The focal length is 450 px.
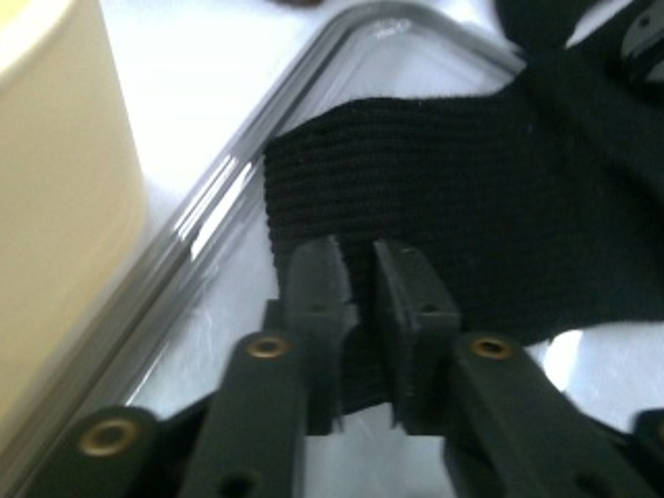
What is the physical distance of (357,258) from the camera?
97mm

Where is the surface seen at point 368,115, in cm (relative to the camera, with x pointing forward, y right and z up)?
(10.3, 0.8, 3.0)

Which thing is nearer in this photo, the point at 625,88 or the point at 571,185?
the point at 571,185

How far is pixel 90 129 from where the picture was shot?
0.068m

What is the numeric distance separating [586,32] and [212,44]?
0.138 meters

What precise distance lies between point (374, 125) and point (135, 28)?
8.5cm

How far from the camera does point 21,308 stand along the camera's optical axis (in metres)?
0.076

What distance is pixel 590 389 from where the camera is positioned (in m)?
0.127

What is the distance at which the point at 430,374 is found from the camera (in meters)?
0.073

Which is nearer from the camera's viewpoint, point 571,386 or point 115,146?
point 115,146

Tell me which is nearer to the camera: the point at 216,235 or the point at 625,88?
the point at 216,235

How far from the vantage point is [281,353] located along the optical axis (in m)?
0.066

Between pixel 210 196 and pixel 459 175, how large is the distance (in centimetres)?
6.5

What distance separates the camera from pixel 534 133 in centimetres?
13.3

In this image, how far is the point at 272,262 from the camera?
118 millimetres

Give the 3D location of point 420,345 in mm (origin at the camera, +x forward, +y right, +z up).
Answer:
(71, 14, -15)
